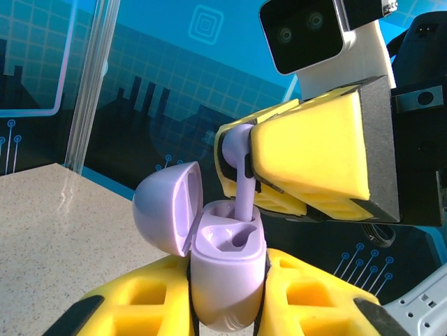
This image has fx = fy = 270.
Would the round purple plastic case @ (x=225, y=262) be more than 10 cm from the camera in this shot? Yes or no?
No.
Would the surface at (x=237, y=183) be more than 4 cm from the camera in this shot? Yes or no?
Yes.
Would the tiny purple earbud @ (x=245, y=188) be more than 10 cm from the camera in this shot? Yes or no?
No.
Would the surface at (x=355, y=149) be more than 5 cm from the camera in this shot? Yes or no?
Yes.
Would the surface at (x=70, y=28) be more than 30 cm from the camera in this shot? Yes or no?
Yes.
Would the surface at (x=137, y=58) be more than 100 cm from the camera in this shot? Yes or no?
No.
